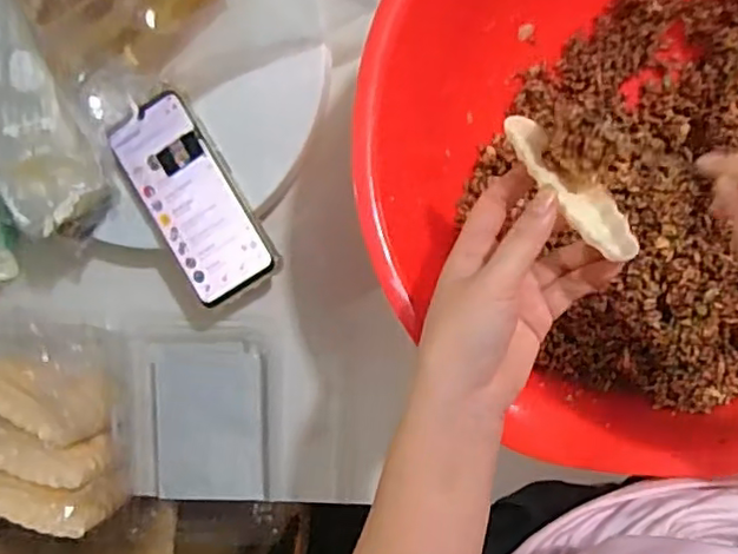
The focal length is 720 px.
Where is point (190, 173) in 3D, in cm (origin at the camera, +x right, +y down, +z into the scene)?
(-13.8, -7.9, 63.1)

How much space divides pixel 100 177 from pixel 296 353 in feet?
0.672

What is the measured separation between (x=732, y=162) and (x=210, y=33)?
45.5 centimetres

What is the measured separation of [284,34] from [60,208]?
8.49 inches

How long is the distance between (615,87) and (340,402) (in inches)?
14.05

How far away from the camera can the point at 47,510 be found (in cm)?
63.9

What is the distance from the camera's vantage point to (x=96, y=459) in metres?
0.648

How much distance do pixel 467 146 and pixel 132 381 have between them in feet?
1.247

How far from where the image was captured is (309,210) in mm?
658

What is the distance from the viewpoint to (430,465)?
1.187 ft

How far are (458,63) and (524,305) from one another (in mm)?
212

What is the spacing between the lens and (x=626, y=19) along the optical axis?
0.538 m

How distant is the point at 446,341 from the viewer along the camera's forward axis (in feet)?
1.174

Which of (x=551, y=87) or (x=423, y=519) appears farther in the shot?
(x=551, y=87)

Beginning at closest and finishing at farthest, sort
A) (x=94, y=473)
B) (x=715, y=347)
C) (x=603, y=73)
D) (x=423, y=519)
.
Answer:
(x=423, y=519), (x=715, y=347), (x=603, y=73), (x=94, y=473)

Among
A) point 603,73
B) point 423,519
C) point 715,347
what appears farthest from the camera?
point 603,73

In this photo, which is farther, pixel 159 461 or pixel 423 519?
pixel 159 461

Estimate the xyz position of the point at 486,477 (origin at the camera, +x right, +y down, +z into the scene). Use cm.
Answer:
(6.5, 10.9, 37.3)

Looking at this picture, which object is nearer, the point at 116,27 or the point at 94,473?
the point at 116,27

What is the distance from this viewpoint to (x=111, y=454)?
66.0 cm

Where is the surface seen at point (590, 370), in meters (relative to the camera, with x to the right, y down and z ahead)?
(0.160, 0.068, 0.491)

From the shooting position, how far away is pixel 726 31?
511mm

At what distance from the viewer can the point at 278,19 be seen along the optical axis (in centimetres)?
60.8
